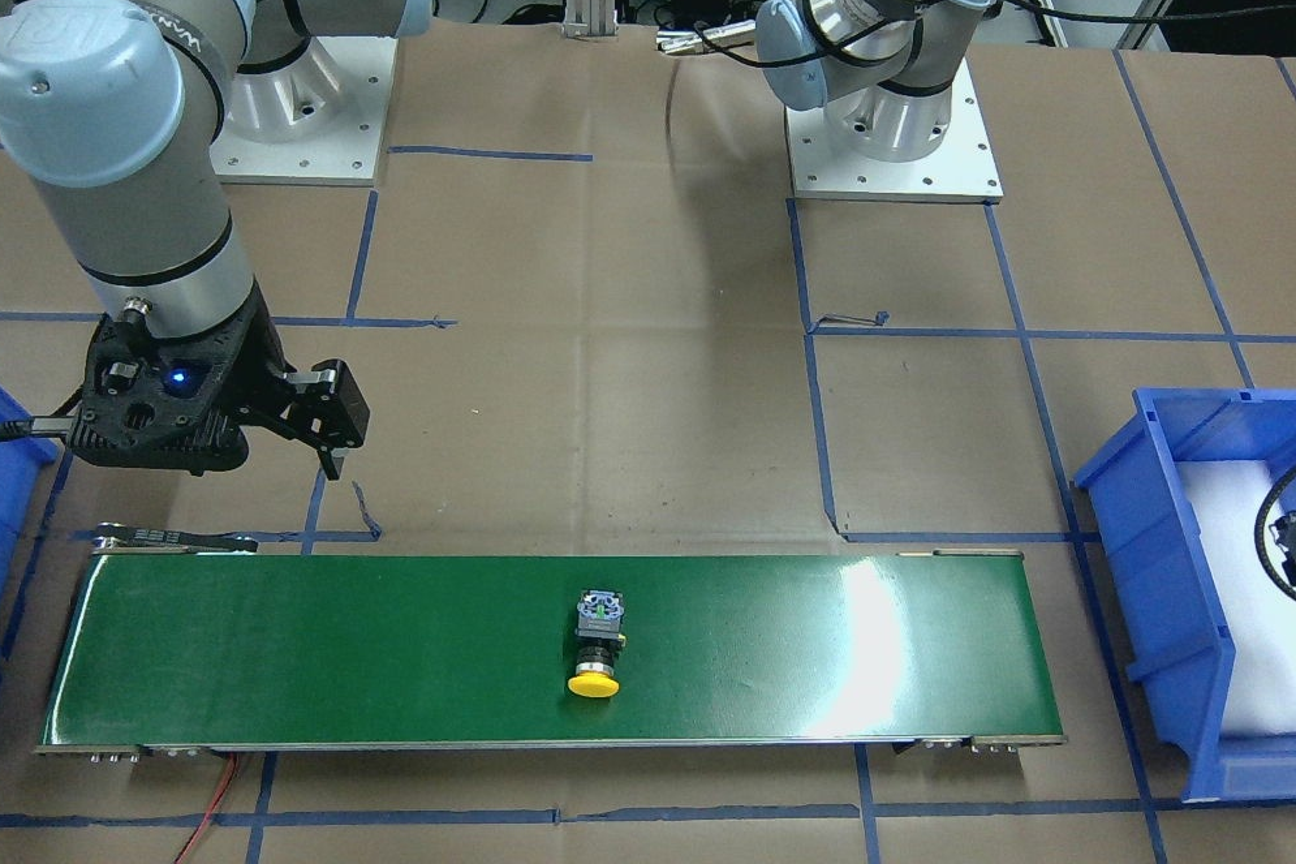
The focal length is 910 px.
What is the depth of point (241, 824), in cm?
71.8
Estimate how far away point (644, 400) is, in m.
0.933
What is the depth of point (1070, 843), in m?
0.743
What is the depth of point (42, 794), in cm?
72.1
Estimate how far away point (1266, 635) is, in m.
0.805
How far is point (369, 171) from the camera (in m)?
1.057
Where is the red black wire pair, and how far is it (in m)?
(233, 763), 0.736 m
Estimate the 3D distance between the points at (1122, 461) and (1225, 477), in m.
0.137
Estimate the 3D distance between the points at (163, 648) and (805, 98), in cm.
76.7
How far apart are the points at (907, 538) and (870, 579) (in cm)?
11.5
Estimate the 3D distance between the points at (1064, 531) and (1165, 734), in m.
0.193
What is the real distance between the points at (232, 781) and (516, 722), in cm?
24.5
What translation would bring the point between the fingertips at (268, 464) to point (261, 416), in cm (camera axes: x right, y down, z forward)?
2.7, -3.5, -7.5
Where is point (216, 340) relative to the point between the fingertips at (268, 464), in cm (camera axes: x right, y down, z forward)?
3.2, -7.6, -14.1
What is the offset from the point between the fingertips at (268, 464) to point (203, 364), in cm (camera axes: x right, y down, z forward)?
3.0, -6.3, -15.2
